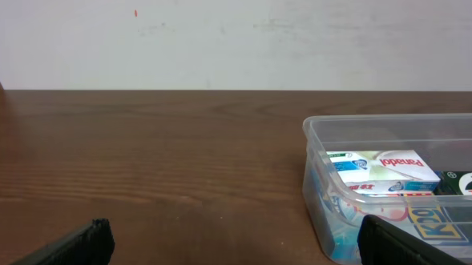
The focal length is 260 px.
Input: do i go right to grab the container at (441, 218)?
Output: Yes.
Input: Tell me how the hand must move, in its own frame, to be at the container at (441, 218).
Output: Right: 17.5 centimetres; down: 8.0 centimetres; forward: 9.0 centimetres.
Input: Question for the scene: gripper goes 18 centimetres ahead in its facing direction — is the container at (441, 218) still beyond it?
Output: No.
